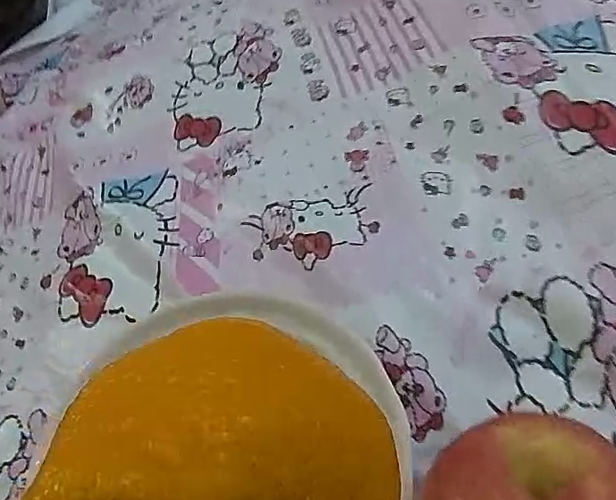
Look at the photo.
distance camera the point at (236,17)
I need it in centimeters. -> It's 47.9 cm away.
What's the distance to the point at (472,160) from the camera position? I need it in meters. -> The point at (472,160) sits about 0.297 m away.
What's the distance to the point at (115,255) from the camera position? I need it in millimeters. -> 354 mm from the camera.
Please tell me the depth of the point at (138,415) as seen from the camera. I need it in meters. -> Maybe 0.082 m.
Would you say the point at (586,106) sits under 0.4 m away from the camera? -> Yes.
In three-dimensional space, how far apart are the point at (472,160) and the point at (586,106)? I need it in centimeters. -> Estimated: 7.7 cm.
